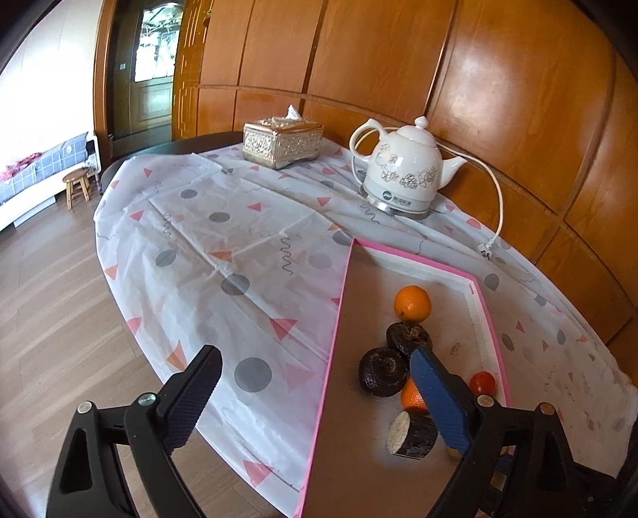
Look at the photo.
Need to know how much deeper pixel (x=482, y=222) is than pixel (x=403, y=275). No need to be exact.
170 mm

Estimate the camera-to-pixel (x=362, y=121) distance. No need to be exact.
589 mm

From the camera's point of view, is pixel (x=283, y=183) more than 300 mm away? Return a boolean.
true

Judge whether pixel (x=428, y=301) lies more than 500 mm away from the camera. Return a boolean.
false

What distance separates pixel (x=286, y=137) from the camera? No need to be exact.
490 mm

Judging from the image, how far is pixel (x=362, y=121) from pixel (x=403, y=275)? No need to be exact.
478 mm

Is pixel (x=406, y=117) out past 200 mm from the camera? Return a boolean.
true

